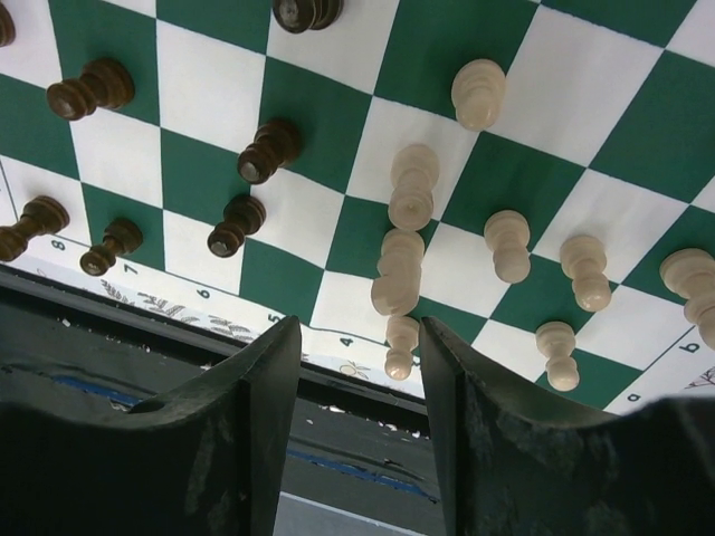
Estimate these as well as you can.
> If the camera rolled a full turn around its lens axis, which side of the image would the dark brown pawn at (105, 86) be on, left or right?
Left
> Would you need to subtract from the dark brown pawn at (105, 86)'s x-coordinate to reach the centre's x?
No
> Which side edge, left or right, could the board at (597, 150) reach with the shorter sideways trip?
Right
